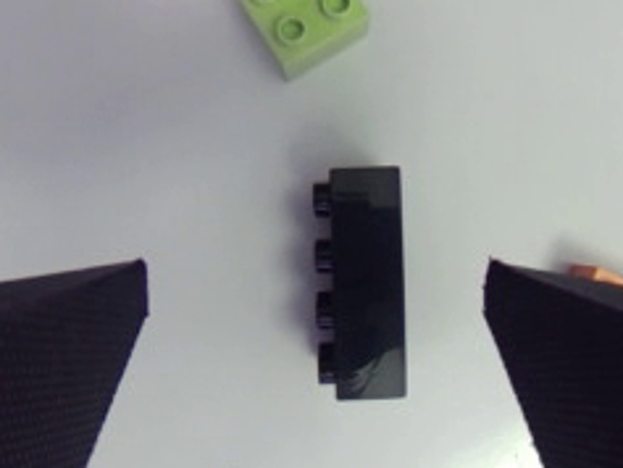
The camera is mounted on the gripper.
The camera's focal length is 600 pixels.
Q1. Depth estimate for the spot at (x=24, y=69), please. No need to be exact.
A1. 0.19 m.

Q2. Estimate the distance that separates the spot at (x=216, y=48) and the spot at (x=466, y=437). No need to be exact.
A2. 0.15 m.

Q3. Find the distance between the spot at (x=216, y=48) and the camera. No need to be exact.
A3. 0.19 m.

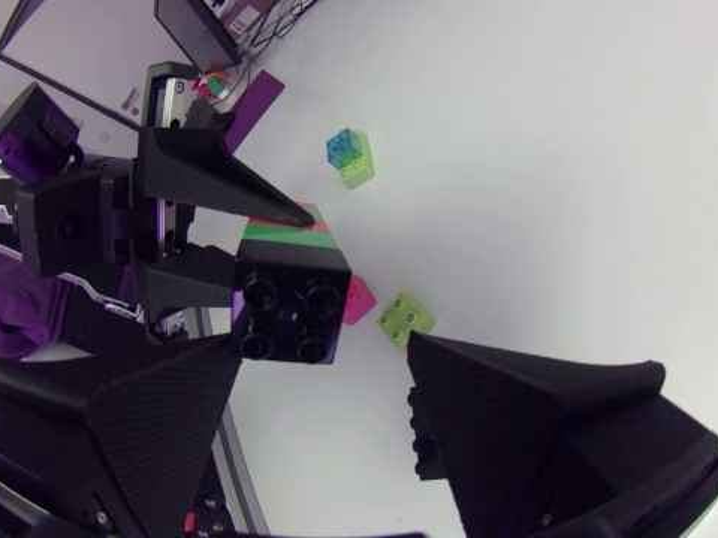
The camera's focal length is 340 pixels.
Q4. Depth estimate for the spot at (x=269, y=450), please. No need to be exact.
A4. 0.31 m.

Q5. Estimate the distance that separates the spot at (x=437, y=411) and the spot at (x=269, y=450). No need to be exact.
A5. 0.27 m.

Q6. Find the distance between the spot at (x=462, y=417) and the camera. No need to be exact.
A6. 0.09 m.

